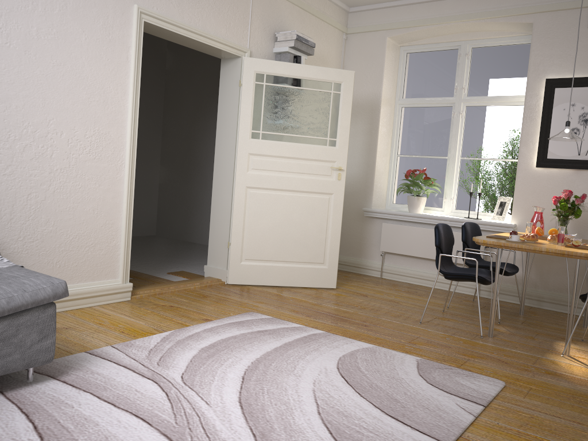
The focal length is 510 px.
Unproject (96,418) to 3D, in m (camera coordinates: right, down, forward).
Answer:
(-0.90, 0.81, 2.10)

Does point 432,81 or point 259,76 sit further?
point 432,81

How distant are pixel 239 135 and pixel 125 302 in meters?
1.83

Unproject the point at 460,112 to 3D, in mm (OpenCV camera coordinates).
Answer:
(1683, -1244, 5848)

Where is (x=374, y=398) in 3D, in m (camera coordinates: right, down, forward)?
(0.30, 0.88, 2.53)

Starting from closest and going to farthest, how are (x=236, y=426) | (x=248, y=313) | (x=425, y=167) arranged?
(x=236, y=426), (x=248, y=313), (x=425, y=167)

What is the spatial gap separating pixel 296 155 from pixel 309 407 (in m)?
2.98

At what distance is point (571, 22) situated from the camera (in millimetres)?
4869

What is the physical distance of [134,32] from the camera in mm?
3821

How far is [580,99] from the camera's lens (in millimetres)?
4808

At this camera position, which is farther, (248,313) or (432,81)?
(432,81)

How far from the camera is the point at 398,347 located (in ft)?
11.2

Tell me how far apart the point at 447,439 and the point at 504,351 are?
156 centimetres

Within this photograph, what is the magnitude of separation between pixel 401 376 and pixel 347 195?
3.65m

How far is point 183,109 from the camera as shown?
7.95 m

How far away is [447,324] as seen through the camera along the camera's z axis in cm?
412

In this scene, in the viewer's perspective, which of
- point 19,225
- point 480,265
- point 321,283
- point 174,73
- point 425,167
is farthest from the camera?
point 174,73

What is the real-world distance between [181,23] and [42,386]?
2.99 meters

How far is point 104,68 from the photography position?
368 centimetres

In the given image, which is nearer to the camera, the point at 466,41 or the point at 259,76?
the point at 259,76

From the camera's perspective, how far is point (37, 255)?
343cm

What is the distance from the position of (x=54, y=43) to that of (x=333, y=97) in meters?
2.49

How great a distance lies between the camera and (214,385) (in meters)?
2.52
